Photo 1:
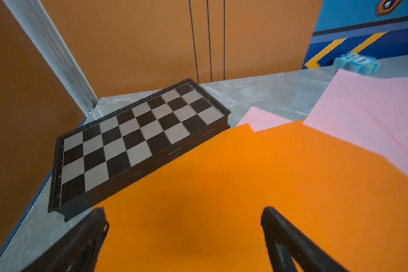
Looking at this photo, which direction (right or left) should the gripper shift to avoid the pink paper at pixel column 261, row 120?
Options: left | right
left
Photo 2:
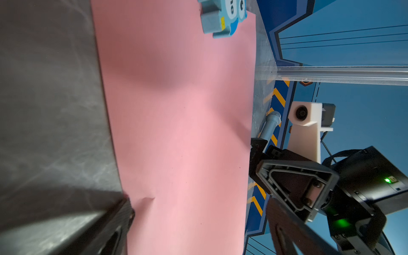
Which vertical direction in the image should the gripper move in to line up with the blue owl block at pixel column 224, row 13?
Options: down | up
up
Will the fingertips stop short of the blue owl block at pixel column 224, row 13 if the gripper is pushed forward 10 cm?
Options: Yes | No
No
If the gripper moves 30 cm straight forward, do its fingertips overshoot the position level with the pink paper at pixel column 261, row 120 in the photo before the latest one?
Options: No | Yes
Yes
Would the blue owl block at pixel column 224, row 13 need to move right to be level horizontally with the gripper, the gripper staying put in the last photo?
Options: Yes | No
No
